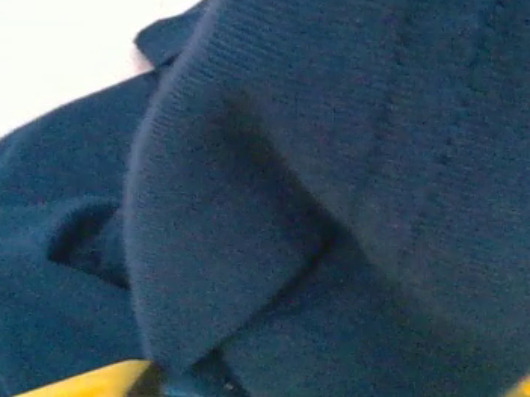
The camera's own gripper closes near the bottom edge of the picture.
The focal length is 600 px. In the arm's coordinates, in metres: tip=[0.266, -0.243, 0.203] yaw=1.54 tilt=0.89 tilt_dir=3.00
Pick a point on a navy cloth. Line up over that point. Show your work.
Navy cloth: at (349, 215)
Going straight down, the gripper lands at: (311, 390)
Error right in the picture ≈ 0.000 m
Error up in the picture ≈ 0.017 m
Picture right, in the arm's axes = (cos(yaw), sin(yaw)) = (cos(1.54), sin(1.54)) = (0.031, 1.000)
Picture up, in the arm's axes = (-sin(yaw), cos(yaw)) = (-1.000, 0.031)
Move = error right × picture right + error up × picture up = 0.000 × (0.031, 1.000) + 0.017 × (-1.000, 0.031) = (-0.017, 0.001) m
New position = tip + move = (0.266, -0.243) + (-0.017, 0.001) = (0.249, -0.242) m
Length of the move = √((-0.017)² + 0.001²) = 0.017 m
Already lined up (within 0.02 m)? 0.017 < 0.02, so yes
